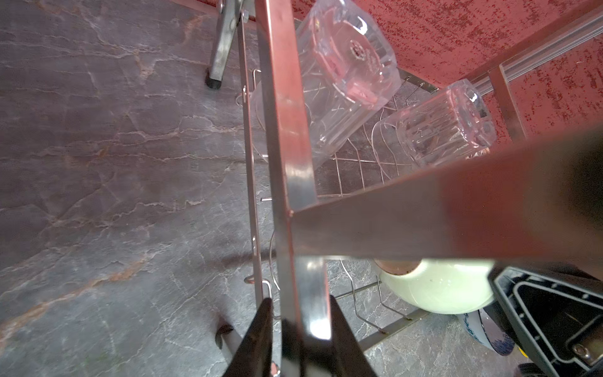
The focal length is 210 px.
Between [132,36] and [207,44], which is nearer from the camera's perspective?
[132,36]

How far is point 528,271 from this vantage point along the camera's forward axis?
13.4 cm

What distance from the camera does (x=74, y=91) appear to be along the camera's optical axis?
16.7 centimetres

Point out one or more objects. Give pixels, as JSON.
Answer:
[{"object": "blue-floral bowl", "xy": [490, 332]}]

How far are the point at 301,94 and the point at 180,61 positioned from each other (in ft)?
0.66

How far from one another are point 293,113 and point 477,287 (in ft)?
0.53

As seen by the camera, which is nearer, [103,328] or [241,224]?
[103,328]

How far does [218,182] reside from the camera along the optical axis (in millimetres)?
207

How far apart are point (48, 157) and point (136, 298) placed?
11.3 centimetres

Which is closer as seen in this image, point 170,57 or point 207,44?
point 170,57

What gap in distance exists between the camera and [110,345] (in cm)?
14.5

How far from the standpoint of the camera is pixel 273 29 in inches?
3.20

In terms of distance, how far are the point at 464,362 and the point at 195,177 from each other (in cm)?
46.5

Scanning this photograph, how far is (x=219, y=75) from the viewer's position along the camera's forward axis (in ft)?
0.72

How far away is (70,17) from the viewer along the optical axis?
17.7 cm

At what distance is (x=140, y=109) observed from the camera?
0.19 m

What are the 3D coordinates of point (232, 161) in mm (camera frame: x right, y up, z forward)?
(-68, 24, 219)

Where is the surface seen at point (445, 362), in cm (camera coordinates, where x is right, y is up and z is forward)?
(21.6, -24.1, 31.1)
